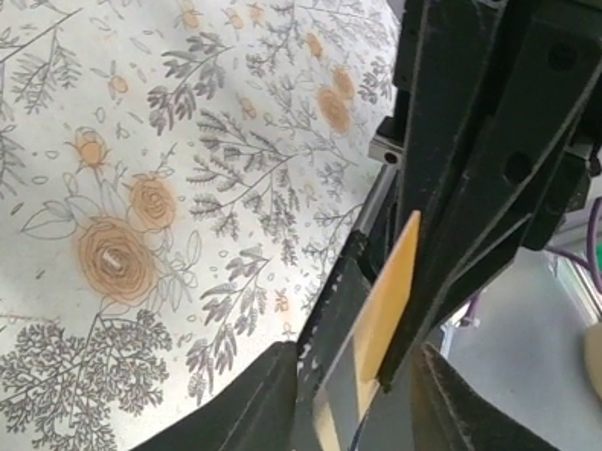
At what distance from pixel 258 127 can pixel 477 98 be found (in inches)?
10.18

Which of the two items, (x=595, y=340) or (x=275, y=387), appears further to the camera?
(x=595, y=340)

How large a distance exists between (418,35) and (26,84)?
189 millimetres

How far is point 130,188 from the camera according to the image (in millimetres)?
330

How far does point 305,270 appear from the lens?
415mm

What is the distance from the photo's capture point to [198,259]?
0.346 meters

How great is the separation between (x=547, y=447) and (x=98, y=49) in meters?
0.320

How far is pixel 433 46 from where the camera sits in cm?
18.5

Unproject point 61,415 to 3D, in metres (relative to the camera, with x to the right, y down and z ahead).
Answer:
(-0.092, 0.074, 0.259)

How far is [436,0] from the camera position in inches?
7.06

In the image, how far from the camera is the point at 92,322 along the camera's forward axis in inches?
11.21

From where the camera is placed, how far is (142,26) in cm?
38.1

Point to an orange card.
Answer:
[372,316]

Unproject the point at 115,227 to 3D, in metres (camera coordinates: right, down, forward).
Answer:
(-0.085, 0.002, 0.313)

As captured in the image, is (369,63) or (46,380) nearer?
(46,380)

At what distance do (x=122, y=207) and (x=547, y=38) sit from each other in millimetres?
216

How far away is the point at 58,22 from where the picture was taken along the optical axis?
0.334 meters

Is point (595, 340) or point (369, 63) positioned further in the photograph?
point (595, 340)
